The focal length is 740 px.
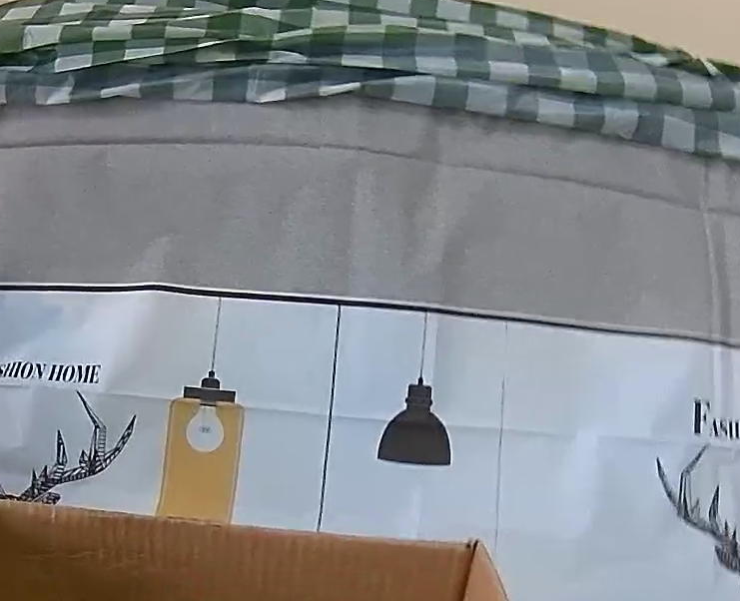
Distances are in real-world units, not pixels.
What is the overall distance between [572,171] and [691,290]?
0.487 feet

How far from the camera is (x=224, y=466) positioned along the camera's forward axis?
0.577 m

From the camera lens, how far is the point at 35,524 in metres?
0.351

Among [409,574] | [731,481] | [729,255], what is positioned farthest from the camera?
[729,255]

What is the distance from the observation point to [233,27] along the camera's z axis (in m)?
0.622

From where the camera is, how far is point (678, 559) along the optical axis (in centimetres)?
54.1

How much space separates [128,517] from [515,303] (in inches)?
14.71

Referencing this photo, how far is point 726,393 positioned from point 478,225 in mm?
262

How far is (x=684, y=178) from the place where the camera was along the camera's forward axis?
25.60 inches

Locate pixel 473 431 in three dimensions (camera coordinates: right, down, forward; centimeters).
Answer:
(8.4, 10.4, 59.0)

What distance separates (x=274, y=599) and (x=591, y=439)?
32.5 centimetres

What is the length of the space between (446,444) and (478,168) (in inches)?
9.33

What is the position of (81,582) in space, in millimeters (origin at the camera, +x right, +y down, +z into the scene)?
(-156, 147, 358)

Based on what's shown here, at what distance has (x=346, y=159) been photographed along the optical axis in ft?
2.047

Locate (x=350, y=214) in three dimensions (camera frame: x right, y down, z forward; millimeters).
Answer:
(-16, -72, 619)

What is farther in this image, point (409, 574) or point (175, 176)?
point (175, 176)

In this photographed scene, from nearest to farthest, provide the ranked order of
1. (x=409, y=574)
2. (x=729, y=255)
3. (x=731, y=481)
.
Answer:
(x=409, y=574) < (x=731, y=481) < (x=729, y=255)

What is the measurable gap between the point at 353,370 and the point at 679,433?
0.281m

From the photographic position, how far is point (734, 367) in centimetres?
60.9

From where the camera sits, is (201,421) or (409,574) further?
(201,421)

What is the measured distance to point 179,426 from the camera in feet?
1.914

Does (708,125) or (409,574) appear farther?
(708,125)

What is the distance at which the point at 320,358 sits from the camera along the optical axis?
603mm
